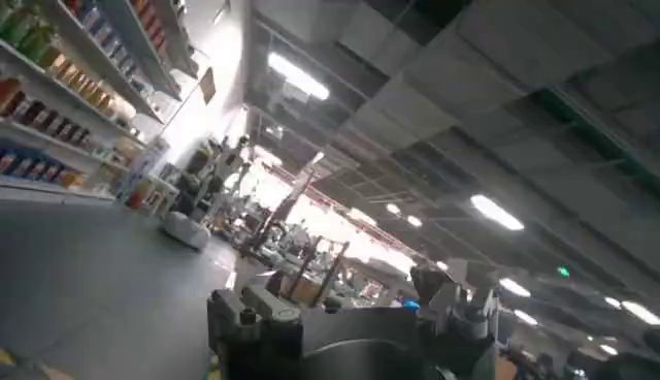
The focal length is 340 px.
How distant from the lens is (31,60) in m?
1.63

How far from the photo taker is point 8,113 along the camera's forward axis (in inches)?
67.03

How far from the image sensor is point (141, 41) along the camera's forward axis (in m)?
2.47

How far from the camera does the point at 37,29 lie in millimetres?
1577

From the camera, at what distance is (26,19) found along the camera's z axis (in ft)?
4.88
